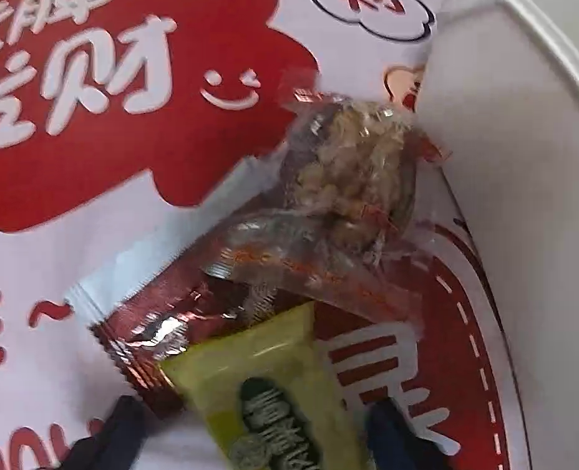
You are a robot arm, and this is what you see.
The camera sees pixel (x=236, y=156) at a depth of 146 mm.
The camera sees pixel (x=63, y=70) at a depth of 161 mm.
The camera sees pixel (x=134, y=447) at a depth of 92 mm.
